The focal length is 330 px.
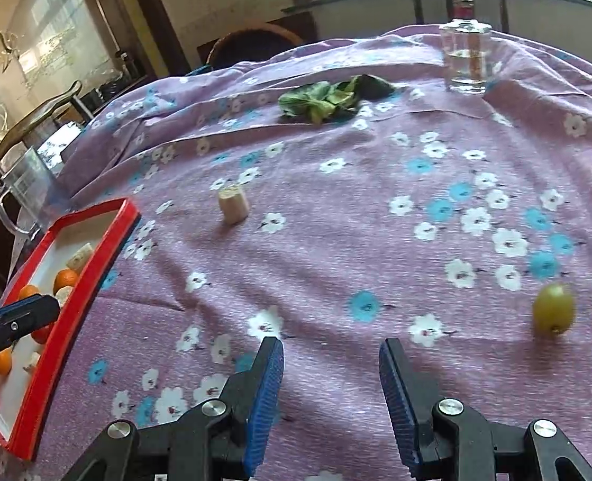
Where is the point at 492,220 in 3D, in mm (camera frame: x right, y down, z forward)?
(135, -16, 195)

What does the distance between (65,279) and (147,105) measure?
0.394 metres

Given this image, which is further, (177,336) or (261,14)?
(261,14)

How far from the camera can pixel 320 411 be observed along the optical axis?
0.144m

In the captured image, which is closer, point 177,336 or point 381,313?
point 381,313

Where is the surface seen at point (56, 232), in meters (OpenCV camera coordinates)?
(-0.375, -0.020, 0.407)

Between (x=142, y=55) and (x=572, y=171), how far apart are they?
6.115 feet

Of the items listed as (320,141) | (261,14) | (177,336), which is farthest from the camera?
(261,14)

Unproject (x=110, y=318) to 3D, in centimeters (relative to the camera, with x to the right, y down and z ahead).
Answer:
(-16.6, 6.5, 25.0)

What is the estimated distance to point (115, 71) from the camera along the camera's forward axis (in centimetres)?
132.3

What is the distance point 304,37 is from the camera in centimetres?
147.3

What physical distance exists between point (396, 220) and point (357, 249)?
37 millimetres

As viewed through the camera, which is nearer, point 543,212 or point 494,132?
point 543,212

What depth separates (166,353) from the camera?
20.4 centimetres

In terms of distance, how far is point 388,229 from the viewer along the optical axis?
0.219m

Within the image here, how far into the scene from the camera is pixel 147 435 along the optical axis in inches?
2.68

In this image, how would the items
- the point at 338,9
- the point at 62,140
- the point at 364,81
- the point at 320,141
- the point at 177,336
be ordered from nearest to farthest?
the point at 177,336 < the point at 320,141 < the point at 364,81 < the point at 62,140 < the point at 338,9

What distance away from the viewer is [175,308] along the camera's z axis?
0.233 meters

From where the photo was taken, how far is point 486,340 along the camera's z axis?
0.141m

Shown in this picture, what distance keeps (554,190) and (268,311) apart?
0.229 meters

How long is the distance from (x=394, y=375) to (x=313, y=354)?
8.8 centimetres

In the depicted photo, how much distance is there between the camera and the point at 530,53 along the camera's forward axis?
28.9 centimetres

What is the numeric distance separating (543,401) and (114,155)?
64.5cm
